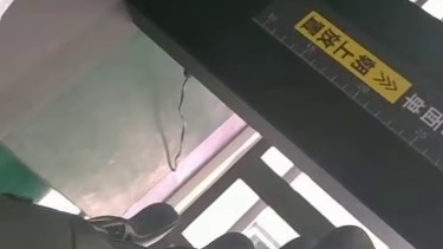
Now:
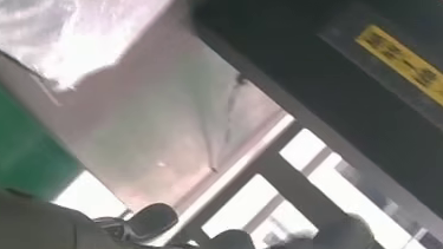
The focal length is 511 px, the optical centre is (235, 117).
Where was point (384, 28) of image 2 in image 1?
[324, 14]
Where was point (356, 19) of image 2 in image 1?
[294, 4]
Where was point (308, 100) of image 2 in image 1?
[244, 91]
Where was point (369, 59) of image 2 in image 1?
[305, 46]
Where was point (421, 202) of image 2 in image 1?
[358, 199]
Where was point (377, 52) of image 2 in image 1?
[315, 39]
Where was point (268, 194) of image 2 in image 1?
[250, 199]
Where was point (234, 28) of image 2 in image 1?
[169, 14]
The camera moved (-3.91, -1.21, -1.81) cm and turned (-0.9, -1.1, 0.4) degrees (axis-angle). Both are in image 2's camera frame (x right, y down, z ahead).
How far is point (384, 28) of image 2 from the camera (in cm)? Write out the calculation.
Same point in image 1: (324, 14)
Lens distortion: small
Without the rotation = (324, 14) rotated by (0.9, 1.1, -0.4) degrees = (334, 5)
Disparity in x = 334 - 384 = -50 px
Pixels from centre = 334 - 235 = 99 px
Depth = (focal length * move right - pixels from centre * move ahead) / disparity = (511 * (-3.91) - 99 * (-1.81)) / (-50) = (-1998.01 - (-179.19)) / (-50) = -1818.82 / (-50) = 36.4 cm
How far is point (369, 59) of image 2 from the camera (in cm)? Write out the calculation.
Same point in image 1: (305, 46)
Lens distortion: small
Without the rotation = (305, 46) rotated by (0.9, 1.1, -0.4) degrees = (315, 37)
Disparity in x = 315 - 369 = -54 px
Pixels from centre = 315 - 235 = 80 px
Depth = (focal length * move right - pixels from centre * move ahead) / disparity = (511 * (-3.91) - 80 * (-1.81)) / (-54) = (-1998.01 - (-144.8)) / (-54) = -1853.21 / (-54) = 34.3 cm
